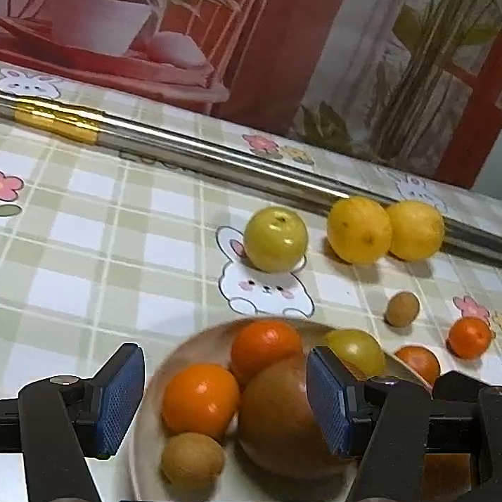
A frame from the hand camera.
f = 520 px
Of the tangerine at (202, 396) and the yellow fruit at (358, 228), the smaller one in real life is the tangerine.
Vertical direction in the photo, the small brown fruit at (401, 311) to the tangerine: down.
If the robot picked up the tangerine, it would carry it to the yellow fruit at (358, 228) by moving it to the right in the frame.
